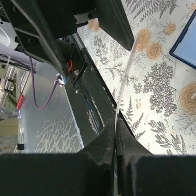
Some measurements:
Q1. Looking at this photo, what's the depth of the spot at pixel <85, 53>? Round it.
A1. Approximately 47 cm

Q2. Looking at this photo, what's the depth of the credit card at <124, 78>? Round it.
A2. Approximately 32 cm

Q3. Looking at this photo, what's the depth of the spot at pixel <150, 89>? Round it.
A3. Approximately 27 cm

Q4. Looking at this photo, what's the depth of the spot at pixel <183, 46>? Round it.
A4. Approximately 22 cm

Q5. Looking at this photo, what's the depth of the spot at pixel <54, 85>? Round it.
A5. Approximately 58 cm

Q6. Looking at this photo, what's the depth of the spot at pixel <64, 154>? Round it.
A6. Approximately 3 cm

